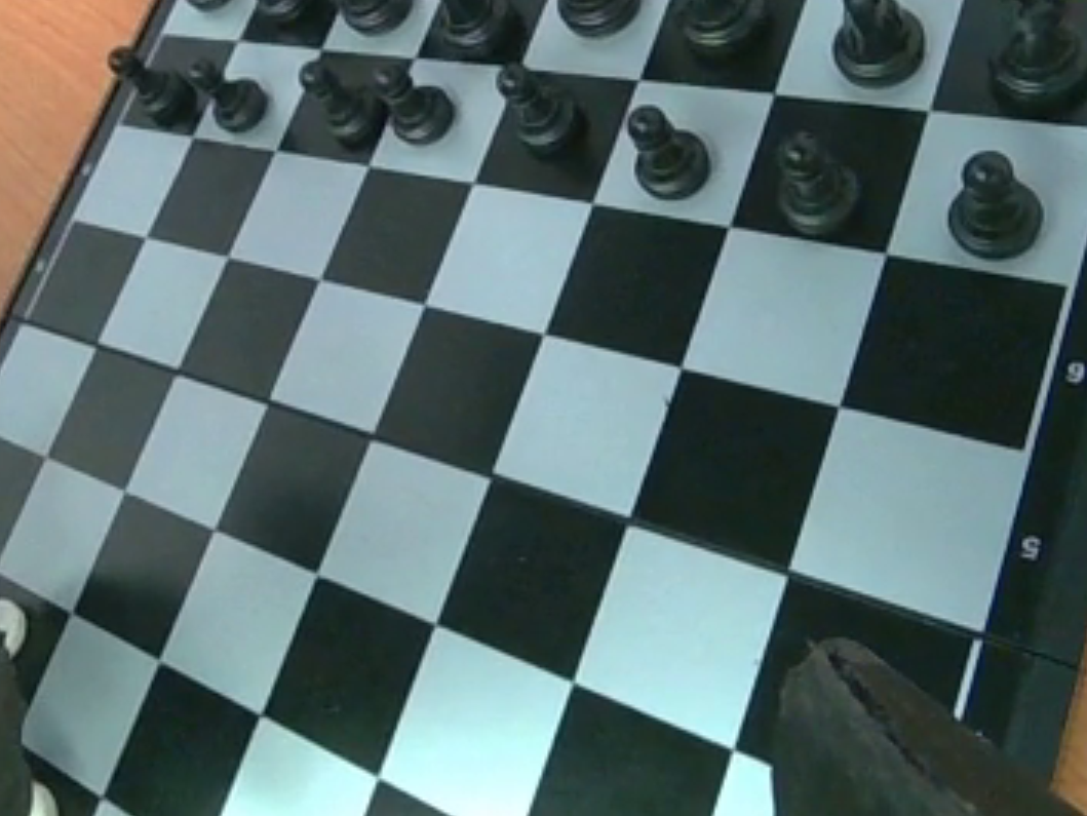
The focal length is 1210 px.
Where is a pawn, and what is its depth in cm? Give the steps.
Position in the image: (993, 214)
Edge pixels: (958, 244), (1019, 183)
Size in pixels = √((1019 − 958)² + (244 − 183)²) = 86 px
Actual size ≈ 1.6 cm
Distance = focal length × actual size / size in pixels = 1210 × 1.6 / 86 = 22.5 cm
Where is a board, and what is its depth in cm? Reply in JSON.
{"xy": [426, 491], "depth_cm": 25.7}
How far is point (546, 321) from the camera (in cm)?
26.0
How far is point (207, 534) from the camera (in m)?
0.28
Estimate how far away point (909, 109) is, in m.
0.24
